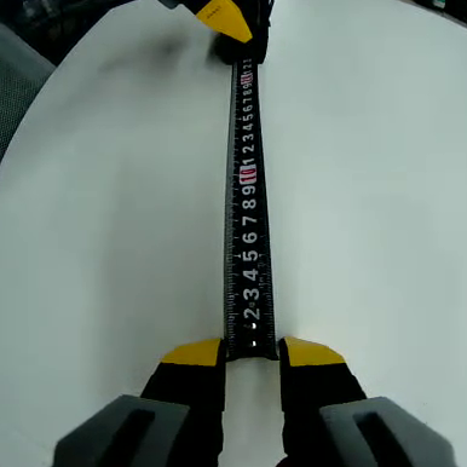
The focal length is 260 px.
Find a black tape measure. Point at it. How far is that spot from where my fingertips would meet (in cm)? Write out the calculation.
Where the fingertips would meet: pixel (264, 336), depth ≈ 12.5 cm
Black tape measure: pixel (249, 330), depth ≈ 11.1 cm
Forward = object depth - fingertip depth = 11.1 - 12.5 = -1.4 cm
Right of the fingertips ≈ -0.7 cm
Down from the fingertips ≈ -1.0 cm
Total distance = √(forward² + right² + down²) = √((-1.4)² + (-0.7)² + (-1.0)²) = 1.9 cm
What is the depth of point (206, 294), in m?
0.136
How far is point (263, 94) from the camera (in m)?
0.195
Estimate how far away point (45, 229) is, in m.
0.152
